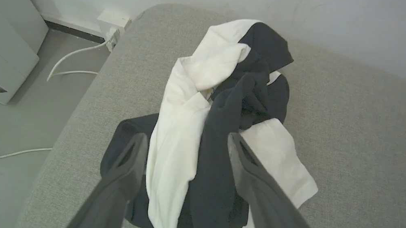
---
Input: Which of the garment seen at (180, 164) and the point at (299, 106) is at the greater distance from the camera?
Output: point at (299, 106)
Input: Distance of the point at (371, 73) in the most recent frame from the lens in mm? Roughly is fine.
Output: 393
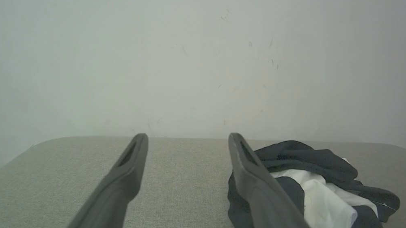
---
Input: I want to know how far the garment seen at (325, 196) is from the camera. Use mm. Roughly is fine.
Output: 239
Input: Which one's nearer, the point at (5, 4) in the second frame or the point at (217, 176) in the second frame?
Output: point at (217, 176) in the second frame
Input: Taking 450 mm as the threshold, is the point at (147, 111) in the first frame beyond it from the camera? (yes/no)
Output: No
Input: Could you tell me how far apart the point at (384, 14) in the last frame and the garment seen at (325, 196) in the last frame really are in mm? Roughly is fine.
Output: 677
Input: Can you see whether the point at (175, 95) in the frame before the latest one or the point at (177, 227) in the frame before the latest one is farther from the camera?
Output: point at (175, 95) in the frame before the latest one
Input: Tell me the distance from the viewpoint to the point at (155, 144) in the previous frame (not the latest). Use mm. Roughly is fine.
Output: 236
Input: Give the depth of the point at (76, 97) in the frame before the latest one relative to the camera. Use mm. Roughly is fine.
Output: 678
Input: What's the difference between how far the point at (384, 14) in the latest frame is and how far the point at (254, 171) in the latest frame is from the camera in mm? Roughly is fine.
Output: 517
